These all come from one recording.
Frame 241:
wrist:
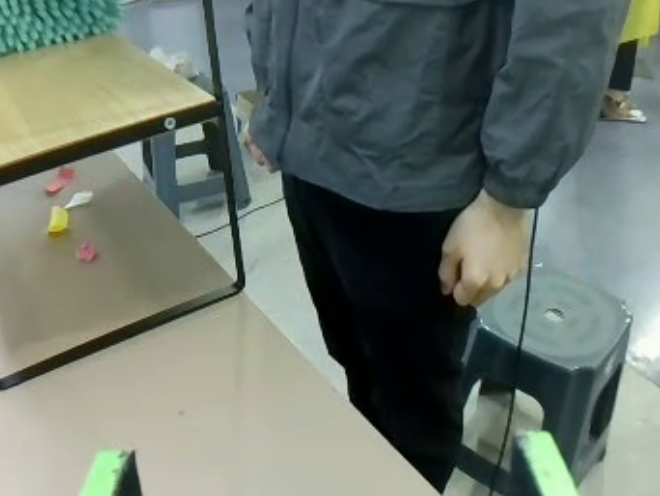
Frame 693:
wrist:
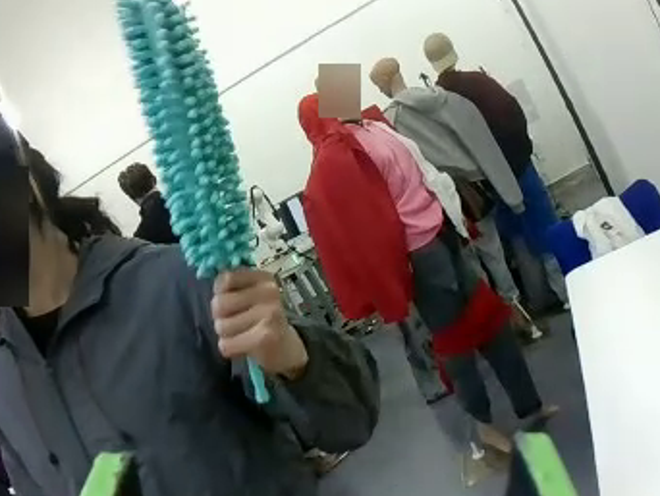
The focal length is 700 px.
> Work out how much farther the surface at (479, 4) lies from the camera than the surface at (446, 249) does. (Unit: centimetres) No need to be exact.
By about 172 cm.
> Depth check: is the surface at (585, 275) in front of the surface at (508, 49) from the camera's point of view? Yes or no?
Yes
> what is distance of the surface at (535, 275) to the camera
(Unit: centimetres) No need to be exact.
The camera is 341 cm from the surface at (535, 275).
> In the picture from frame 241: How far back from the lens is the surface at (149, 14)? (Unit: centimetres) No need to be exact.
About 249 cm.
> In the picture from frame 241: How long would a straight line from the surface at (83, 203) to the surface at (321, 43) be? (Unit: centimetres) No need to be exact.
Estimated: 28 cm.
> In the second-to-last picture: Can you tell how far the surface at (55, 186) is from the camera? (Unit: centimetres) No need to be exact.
Its depth is about 70 cm.
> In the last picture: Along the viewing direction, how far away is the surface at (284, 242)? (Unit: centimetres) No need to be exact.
The depth is 500 cm.
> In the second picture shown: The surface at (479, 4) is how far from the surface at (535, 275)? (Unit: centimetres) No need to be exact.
Around 184 cm.
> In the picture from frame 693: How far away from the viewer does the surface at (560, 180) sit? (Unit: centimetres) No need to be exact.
That's 444 cm.
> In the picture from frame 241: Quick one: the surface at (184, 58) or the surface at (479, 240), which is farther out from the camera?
The surface at (184, 58) lies farther out.
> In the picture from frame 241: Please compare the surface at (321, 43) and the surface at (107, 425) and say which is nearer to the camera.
Should be the surface at (107, 425).
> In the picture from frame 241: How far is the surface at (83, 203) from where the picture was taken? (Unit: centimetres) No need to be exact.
Maybe 67 cm.
